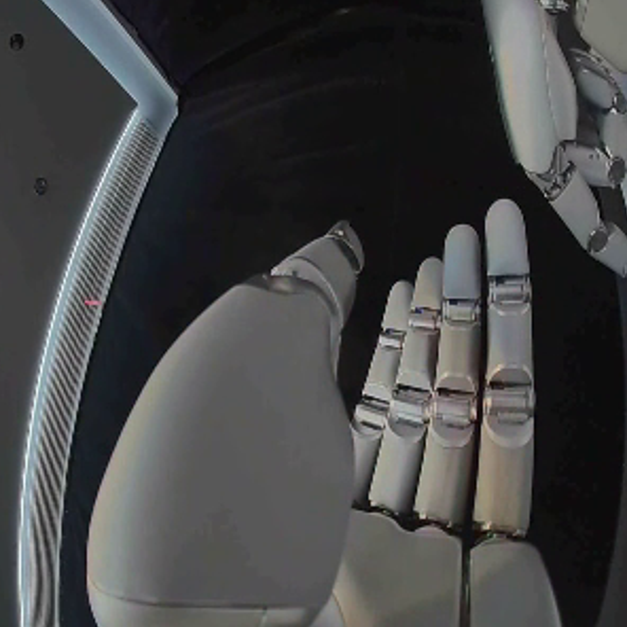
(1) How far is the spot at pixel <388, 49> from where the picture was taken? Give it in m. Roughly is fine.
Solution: ~0.83m
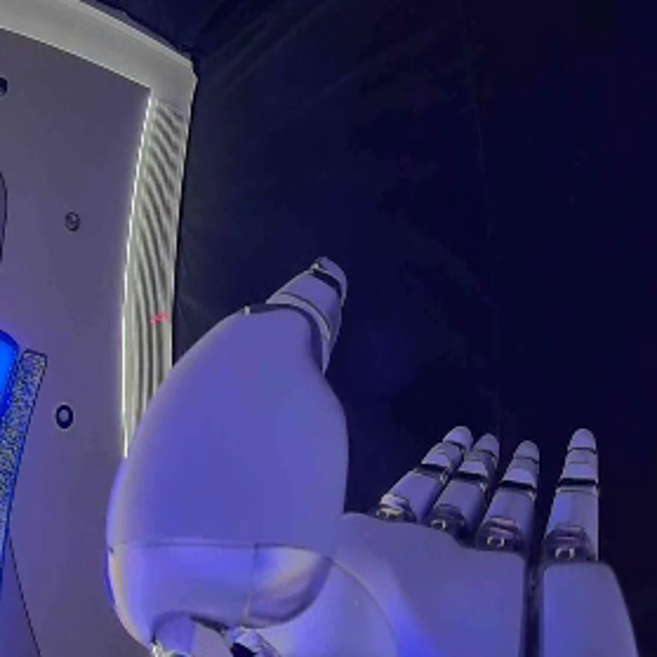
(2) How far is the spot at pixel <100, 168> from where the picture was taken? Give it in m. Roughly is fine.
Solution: ~1.35m
